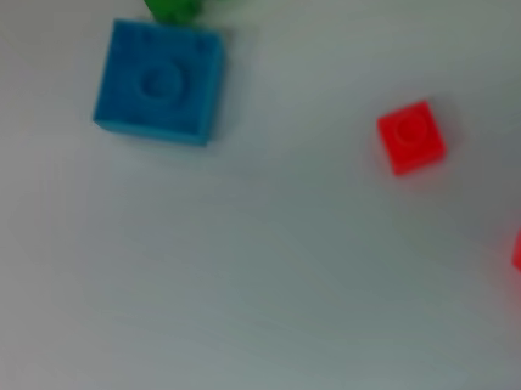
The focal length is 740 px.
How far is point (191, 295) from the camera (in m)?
0.219
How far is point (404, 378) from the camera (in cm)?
21.3
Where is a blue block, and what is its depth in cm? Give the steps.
Position in the image: (160, 82)
Endpoints: (104, 71), (220, 90)
Size in the image = √((220 − 104)² + (90 − 71)²) = 118 px
Actual size ≈ 3.4 cm
Depth = focal length × actual size / size in the image = 740 × 3.4 / 118 = 21.3 cm
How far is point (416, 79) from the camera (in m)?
0.226
